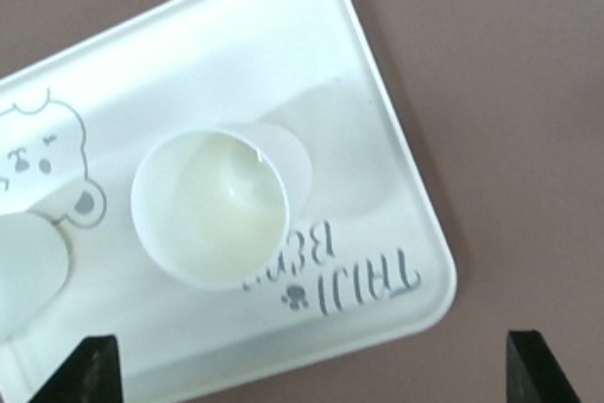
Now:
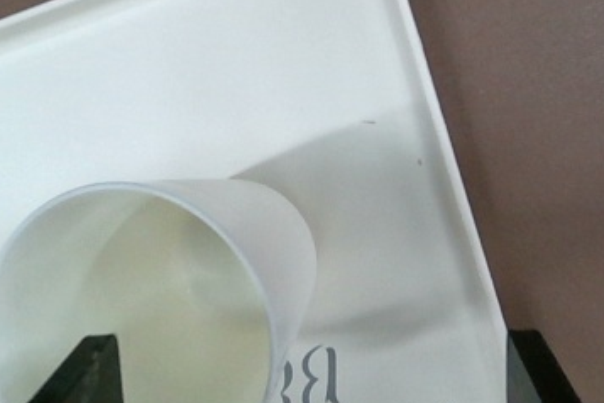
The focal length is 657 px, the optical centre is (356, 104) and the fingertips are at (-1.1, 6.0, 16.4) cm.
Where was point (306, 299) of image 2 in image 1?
[307, 192]
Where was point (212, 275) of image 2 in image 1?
[247, 182]
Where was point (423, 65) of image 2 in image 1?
[365, 43]
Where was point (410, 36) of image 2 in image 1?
[355, 26]
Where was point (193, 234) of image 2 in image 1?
[234, 158]
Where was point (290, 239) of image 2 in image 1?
[294, 157]
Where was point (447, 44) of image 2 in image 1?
[380, 26]
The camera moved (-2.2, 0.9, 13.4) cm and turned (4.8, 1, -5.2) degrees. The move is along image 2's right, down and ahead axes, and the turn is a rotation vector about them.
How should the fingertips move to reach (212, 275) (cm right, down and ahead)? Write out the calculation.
Same point in image 1: (247, 182)
Lens distortion: small
Without the rotation = (247, 182) rotated by (-4.8, -1, 5.2) degrees = (224, 228)
Parallax in y = 228 - 275 = -47 px
Pixels from centre = 228 - 104 = 124 px
Depth = (focal length * move down - pixels from centre * move ahead) / parallax = (657 * 0.9 - 124 * 13.4) / (-47) = (591.3 - 1661.6) / (-47) = -1070.3 / (-47) = 22.8 cm
Right of the camera = (x - centre x) * depth / focal length = (212 - 356) * 22.8 / 657 = -5.0 cm
Down from the camera = (y - centre y) * depth / focal length = (275 - 104) * 22.8 / 657 = 5.9 cm
From the fingertips = (right, down, depth) - fingertips = (-5.0, 5.9, 22.8) - (-1.1, 6.0, 16.4) = (-3.9, -0.1, 6.4) cm
Is that point where the fingertips would close? no
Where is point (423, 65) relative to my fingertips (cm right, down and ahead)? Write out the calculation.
Same point in image 1: (365, 43)
Lens distortion: small
Without the rotation = (365, 43) rotated by (-4.8, -1, 5.2) degrees = (357, 99)
Parallax in x = 357 - 423 = -66 px
Pixels from centre = 357 - 356 = 1 px
Depth = (focal length * move right - pixels from centre * move ahead) / parallax = (657 * (-2.2) - 1 * 13.4) / (-66) = (-1445.4 - 13.4) / (-66) = -1458.8 / (-66) = 22.1 cm
Right of the camera = (x - centre x) * depth / focal length = (423 - 356) * 22.1 / 657 = 2.3 cm
Down from the camera = (y - centre y) * depth / focal length = (65 - 104) * 22.1 / 657 = -1.3 cm
From the fingertips = (right, down, depth) - fingertips = (2.3, -1.3, 22.1) - (-1.1, 6.0, 16.4) = (3.4, -7.3, 5.7) cm
Is that point where the fingertips would close? no
